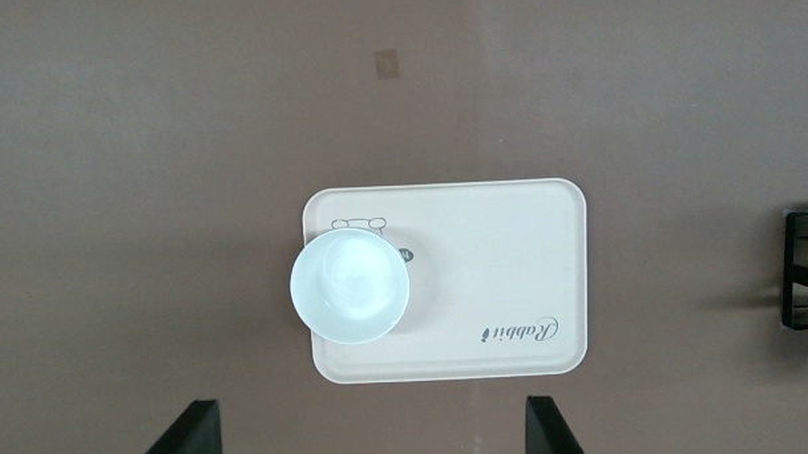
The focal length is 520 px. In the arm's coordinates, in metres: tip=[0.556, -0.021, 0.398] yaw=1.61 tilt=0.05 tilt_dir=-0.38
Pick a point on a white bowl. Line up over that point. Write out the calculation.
White bowl: pixel (348, 286)
Going straight down, the gripper lands at: (406, 221)
Error right in the image ~ -0.063 m
Error up in the image ~ -0.067 m
Image right, in the arm's axes = (cos(yaw), sin(yaw)) = (cos(1.61), sin(1.61)) = (-0.039, 0.999)
Image up, in the arm's axes = (-sin(yaw), cos(yaw)) = (-0.999, -0.039)
Move = error right * image right + error up * image up = -0.063 * (-0.039, 0.999) + (-0.067) * (-0.999, -0.039) = (0.069, -0.060) m
Target = tip + move = (0.556, -0.021) + (0.069, -0.060) = (0.625, -0.081) m
Distance to move = sqrt(0.069**2 + (-0.060)**2) = 0.091 m
Lined up already (within 0.02 m)? 0.091 >= 0.02, so no
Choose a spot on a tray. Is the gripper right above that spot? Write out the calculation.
Tray: pixel (493, 252)
Going straight down, the gripper lands at: (406, 221)
Error right in the image ~ 0.095 m
Error up in the image ~ -0.037 m
Image right, in the arm's axes = (cos(yaw), sin(yaw)) = (cos(1.61), sin(1.61)) = (-0.039, 0.999)
Image up, in the arm's axes = (-sin(yaw), cos(yaw)) = (-0.999, -0.039)
Move = error right * image right + error up * image up = 0.095 * (-0.039, 0.999) + (-0.037) * (-0.999, -0.039) = (0.033, 0.096) m
Target = tip + move = (0.556, -0.021) + (0.033, 0.096) = (0.589, 0.075) m
Distance to move = sqrt(0.033**2 + 0.096**2) = 0.102 m
Lined up (within 0.02 m)? 0.102 >= 0.02, so no
